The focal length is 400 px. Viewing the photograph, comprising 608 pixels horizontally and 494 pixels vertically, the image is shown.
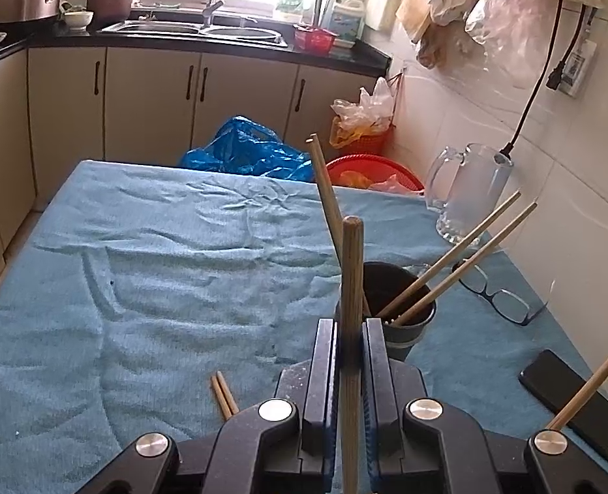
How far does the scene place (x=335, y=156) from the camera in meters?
1.545

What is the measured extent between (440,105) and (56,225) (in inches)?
39.69

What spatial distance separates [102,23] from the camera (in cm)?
138.1

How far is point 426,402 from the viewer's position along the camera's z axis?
0.263 ft

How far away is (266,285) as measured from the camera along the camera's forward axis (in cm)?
44.9

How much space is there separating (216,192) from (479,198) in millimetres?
399

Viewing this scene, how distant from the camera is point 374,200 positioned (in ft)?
2.192

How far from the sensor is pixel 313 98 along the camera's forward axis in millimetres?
1462

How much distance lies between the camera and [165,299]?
1.299ft

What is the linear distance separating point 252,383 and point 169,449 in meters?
0.283

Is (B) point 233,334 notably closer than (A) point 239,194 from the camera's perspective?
Yes

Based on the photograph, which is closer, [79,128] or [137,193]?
[137,193]

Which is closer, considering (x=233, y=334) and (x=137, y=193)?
(x=233, y=334)

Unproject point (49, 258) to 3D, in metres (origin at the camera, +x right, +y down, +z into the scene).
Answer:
(-0.296, 0.016, 0.397)

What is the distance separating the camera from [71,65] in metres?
1.210

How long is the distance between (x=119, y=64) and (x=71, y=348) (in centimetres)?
128.7

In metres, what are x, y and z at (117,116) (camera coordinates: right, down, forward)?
(-0.727, -0.484, 1.368)

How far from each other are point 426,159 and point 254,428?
1.157 m

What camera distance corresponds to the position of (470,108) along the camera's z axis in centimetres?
91.1

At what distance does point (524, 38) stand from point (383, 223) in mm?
492

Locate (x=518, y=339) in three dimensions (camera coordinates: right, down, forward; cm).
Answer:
(26.9, 12.1, 44.8)

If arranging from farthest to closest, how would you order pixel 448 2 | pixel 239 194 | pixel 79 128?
1. pixel 79 128
2. pixel 448 2
3. pixel 239 194

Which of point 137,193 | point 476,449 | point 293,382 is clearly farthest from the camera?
point 137,193
